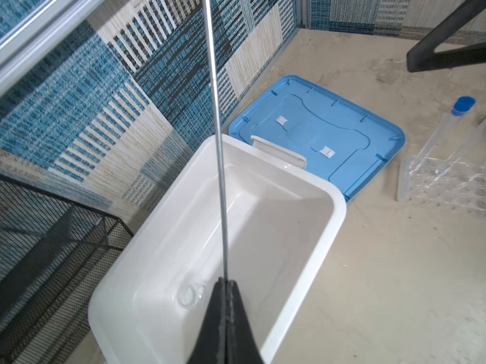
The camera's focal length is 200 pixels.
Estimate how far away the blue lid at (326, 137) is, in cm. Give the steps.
True size ≈ 33.8 cm
Edge pixels: (257, 99), (381, 168)
Apparent size = √((381 - 257)² + (168 - 99)²) = 142 px
Distance from the camera = focal length · true size / apparent size = 200 · 33.8 / 142 = 47.6 cm
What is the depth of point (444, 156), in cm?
37.9
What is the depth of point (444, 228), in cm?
33.6
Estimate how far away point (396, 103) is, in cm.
45.4
